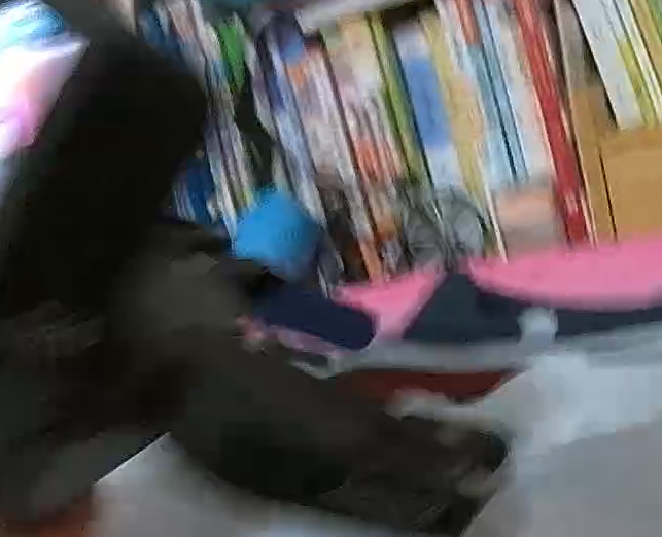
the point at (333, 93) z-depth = 62.6 centimeters
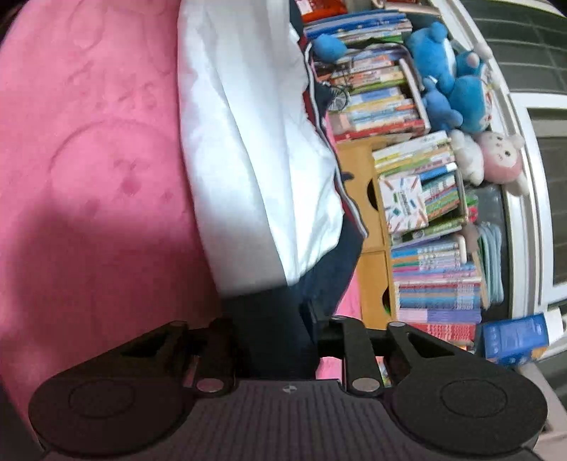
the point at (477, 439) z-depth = 3.2 centimeters
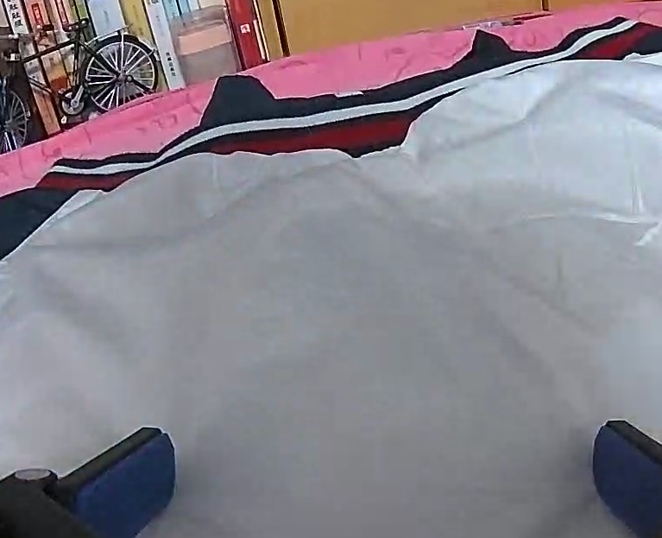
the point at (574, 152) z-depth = 23.0 centimeters
